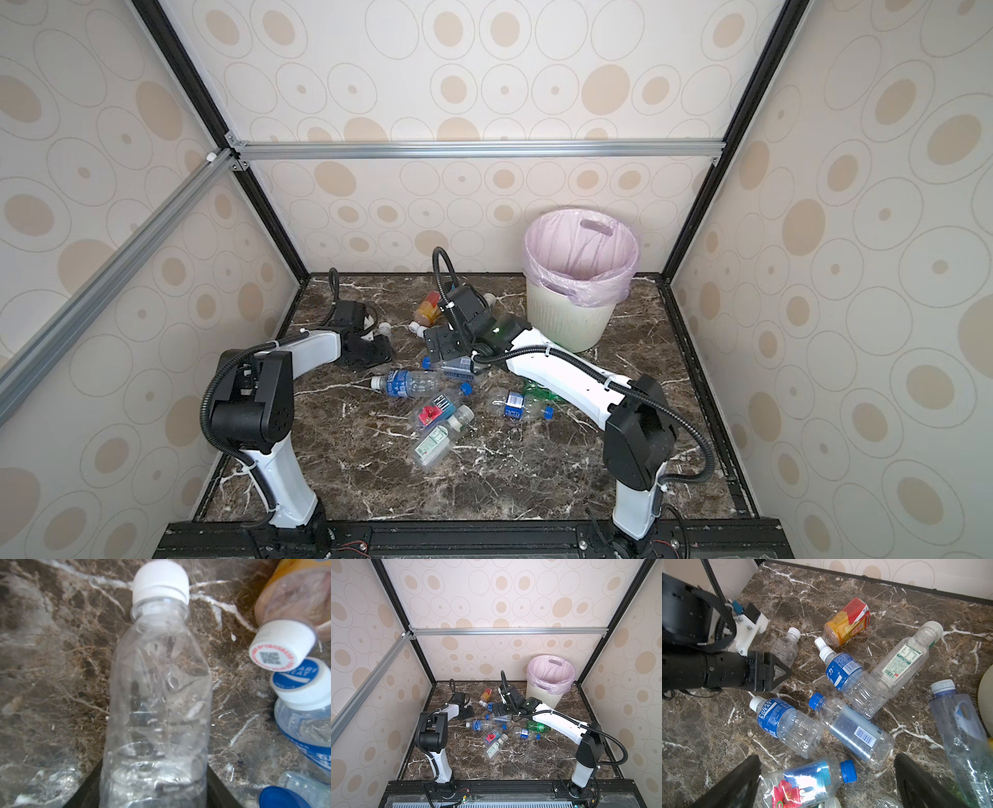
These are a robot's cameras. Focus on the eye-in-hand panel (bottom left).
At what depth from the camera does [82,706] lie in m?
0.09

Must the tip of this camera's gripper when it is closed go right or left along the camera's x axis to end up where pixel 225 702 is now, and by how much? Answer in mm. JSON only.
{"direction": "right", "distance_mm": 63}

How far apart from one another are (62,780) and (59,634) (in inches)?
3.47

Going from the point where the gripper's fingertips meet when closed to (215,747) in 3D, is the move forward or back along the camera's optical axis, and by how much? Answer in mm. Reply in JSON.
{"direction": "forward", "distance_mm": 36}

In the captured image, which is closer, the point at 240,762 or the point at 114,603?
the point at 114,603

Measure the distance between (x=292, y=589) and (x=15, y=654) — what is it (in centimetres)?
17.2

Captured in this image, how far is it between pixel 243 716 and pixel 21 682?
6.80 inches

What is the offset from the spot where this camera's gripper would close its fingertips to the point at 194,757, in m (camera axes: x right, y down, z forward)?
(0.023, -0.020, -0.030)

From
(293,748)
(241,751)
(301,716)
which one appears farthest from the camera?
(293,748)

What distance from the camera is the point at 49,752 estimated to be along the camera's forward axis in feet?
0.27

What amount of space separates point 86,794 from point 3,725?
0.07 metres

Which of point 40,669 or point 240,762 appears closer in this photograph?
point 40,669

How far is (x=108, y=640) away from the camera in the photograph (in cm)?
9.0

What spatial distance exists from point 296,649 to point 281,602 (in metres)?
0.03

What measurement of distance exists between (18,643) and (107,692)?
0.06 m

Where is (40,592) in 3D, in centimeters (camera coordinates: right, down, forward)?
(-7.3, -5.0, 7.4)

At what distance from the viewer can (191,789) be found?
0.202 feet

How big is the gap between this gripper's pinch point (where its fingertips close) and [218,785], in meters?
0.04

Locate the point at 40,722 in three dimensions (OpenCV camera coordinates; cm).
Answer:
(-7.7, 2.2, 7.8)

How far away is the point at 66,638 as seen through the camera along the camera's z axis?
80 mm

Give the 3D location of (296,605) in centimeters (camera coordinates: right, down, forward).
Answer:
(8.1, -4.5, 9.5)

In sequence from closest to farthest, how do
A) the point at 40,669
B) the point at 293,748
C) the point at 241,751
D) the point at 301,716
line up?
the point at 40,669 < the point at 301,716 < the point at 241,751 < the point at 293,748

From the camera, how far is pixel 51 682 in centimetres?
7.9

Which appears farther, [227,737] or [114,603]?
[227,737]

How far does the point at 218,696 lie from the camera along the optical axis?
0.13 metres

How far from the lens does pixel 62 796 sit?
86mm

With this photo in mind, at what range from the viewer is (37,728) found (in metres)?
0.08
